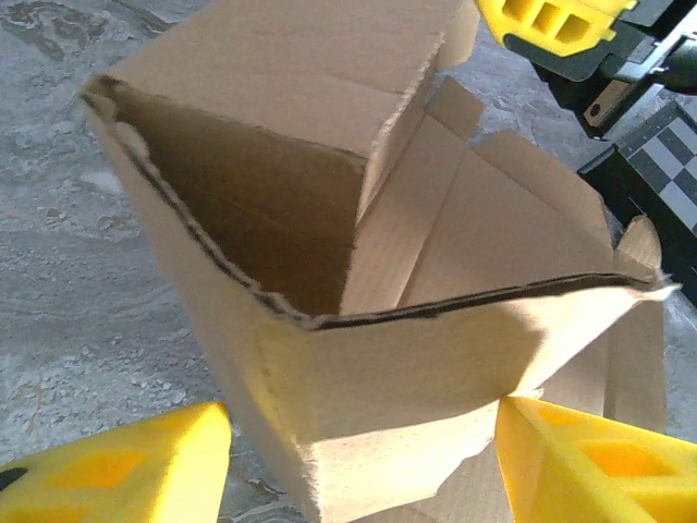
Panning which way, right or left, would be sensible if you want the black-and-white checkered board at 667,160 centred in the shot? Format: JSON Answer: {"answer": "right"}
Which of the image's two halves, right or left, should you print if you want the part of the black-and-white checkered board at 667,160 out of the print? Format: JSON Answer: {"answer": "left"}
